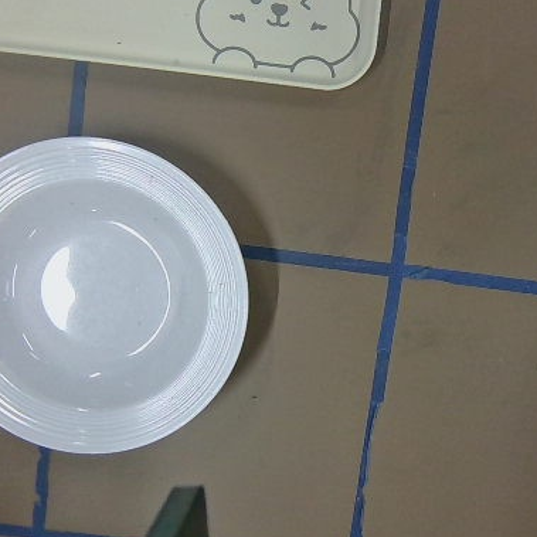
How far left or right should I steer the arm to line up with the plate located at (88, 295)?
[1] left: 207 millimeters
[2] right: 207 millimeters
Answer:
[1]
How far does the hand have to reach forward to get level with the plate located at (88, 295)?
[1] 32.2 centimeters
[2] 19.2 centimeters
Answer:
[1]
